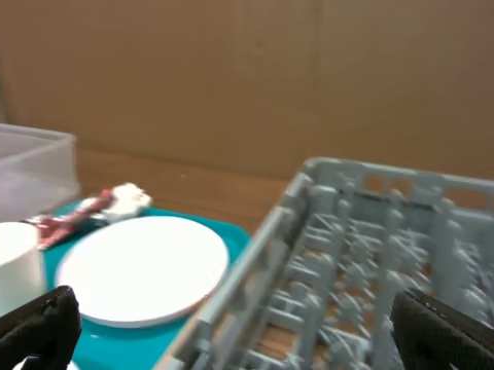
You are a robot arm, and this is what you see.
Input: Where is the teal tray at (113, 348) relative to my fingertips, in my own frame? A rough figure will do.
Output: Estimate: 4 inches left, 8 inches down and 5 inches forward.
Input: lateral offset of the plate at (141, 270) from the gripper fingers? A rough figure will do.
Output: Close to 4 inches left.
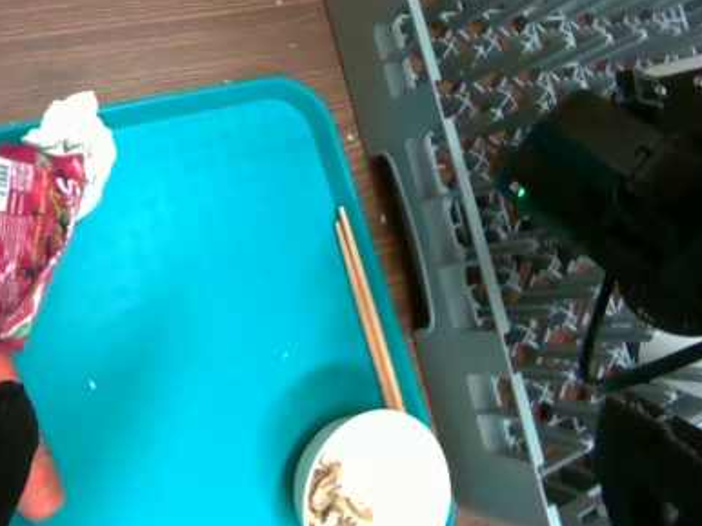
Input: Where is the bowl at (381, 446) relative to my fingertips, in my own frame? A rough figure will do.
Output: Estimate: 2 inches right, 12 inches down and 10 inches forward.
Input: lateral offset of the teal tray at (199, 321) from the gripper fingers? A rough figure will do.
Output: Close to 3 inches left.
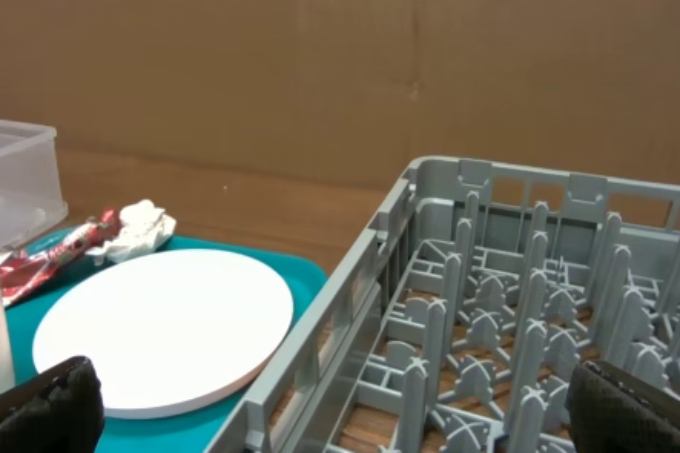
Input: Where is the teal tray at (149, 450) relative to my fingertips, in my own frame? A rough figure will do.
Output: Estimate: 4 inches left, 7 inches down and 5 inches forward.
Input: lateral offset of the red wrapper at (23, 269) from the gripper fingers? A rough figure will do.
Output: Close to 11 inches left.
